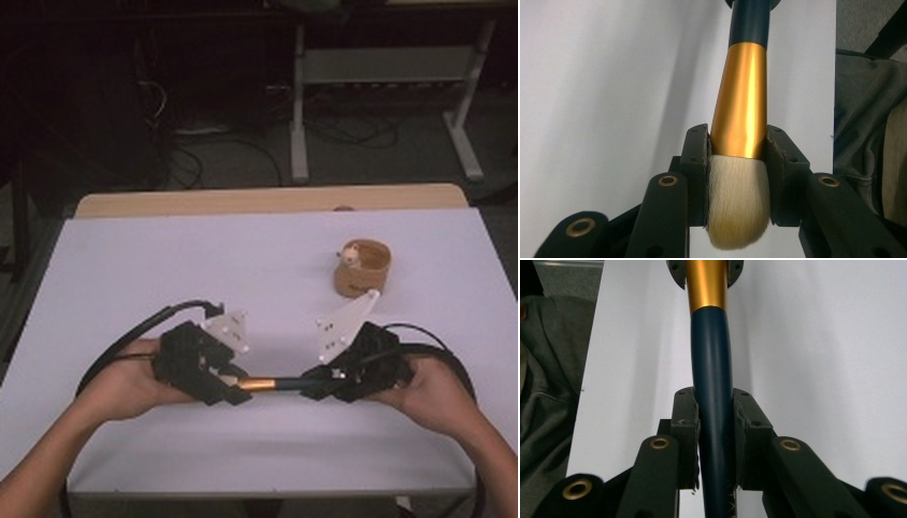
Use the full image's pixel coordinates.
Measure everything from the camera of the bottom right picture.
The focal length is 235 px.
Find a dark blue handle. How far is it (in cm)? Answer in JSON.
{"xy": [713, 367], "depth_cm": 8.8}
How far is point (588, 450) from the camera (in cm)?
18.2
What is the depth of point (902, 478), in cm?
18.1
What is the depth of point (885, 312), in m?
0.242
